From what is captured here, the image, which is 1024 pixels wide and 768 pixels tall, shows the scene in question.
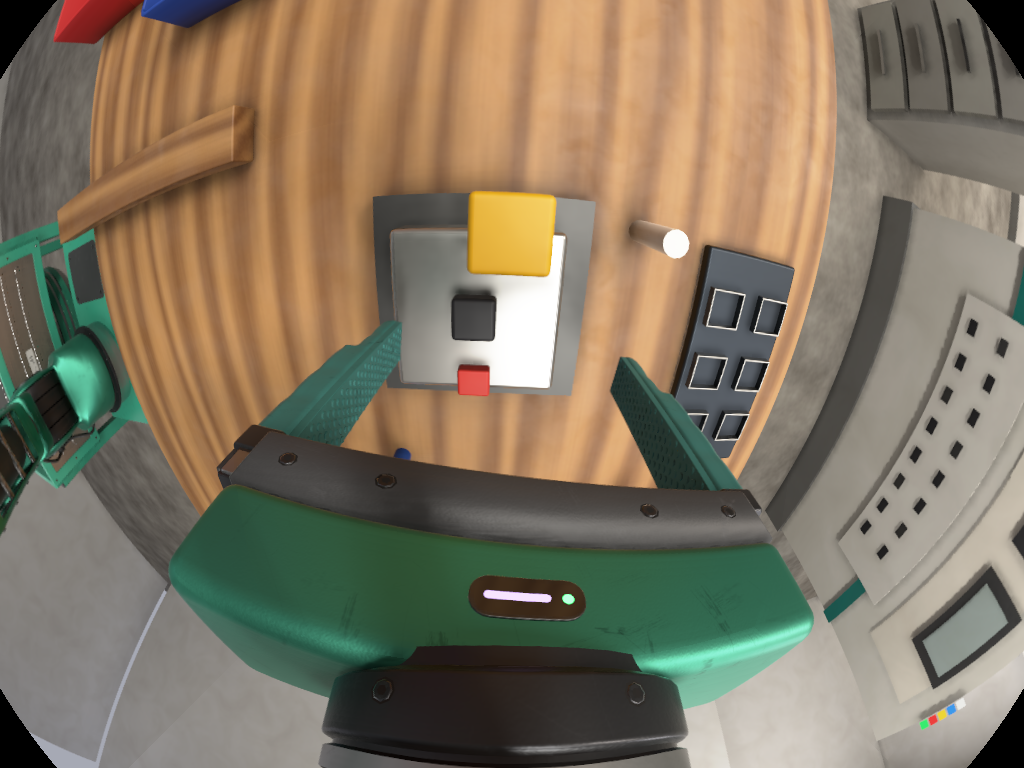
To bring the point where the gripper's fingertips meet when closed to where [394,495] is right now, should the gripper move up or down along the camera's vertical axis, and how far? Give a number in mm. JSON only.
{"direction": "down", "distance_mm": 38}

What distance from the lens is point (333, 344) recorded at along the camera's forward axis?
0.965 ft

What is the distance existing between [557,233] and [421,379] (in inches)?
5.40

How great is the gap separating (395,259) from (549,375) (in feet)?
0.43

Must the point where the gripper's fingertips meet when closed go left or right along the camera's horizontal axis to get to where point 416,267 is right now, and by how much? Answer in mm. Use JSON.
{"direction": "left", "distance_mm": 59}

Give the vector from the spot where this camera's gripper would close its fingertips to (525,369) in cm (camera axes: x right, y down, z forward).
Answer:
(1.1, 0.6, 4.2)

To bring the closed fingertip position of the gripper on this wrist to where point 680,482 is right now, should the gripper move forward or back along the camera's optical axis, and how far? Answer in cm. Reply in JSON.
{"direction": "back", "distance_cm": 8.8}

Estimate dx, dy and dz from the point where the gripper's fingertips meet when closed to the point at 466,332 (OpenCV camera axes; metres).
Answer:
(-0.027, -0.016, 0.013)

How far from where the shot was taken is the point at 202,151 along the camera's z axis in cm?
17.0

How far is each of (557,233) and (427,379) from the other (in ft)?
0.44

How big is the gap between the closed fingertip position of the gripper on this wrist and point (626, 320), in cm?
13.0

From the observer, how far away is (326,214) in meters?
0.24

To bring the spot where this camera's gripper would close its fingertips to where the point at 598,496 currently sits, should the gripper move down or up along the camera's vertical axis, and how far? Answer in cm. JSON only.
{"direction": "down", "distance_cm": 4.1}

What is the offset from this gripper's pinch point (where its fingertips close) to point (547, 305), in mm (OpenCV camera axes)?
(24, -35, 19)

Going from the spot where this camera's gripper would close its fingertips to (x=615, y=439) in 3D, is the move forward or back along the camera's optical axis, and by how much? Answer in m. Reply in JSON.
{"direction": "forward", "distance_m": 0.140}

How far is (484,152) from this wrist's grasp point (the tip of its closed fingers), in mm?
152

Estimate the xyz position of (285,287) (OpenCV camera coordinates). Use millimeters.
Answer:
(-200, -85, 265)

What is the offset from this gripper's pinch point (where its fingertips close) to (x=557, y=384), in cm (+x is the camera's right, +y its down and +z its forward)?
(3.9, 1.6, 8.5)

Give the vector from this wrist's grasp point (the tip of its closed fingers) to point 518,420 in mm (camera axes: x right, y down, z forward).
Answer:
(7, 50, 127)

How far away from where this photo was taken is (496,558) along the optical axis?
0.187ft
